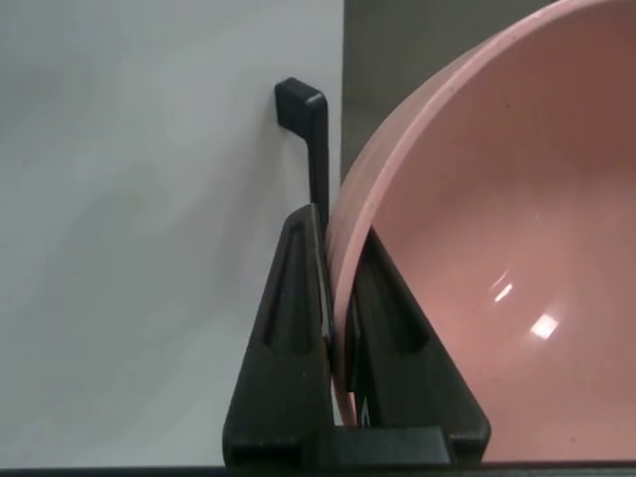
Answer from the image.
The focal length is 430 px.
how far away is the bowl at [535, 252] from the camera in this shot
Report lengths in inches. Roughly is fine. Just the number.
6
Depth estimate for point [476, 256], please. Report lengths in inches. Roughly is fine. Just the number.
6
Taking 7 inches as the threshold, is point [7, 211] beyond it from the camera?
No
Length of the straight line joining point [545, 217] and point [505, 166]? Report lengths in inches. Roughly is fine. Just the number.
1
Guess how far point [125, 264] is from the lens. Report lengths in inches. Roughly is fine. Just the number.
6
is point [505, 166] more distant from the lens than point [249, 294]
No
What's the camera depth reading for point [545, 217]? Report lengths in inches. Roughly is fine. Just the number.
6
